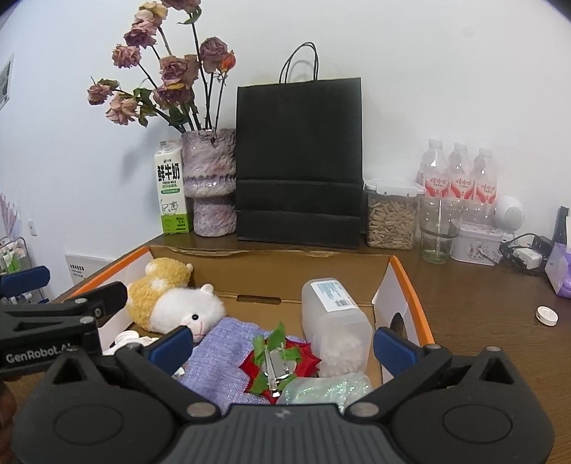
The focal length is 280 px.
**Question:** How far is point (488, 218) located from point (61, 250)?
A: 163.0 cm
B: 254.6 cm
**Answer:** A

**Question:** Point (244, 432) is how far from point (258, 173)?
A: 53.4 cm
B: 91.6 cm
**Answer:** A

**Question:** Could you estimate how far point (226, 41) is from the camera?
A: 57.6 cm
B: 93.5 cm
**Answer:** A

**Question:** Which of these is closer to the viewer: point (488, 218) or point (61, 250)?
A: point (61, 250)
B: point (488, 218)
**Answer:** B

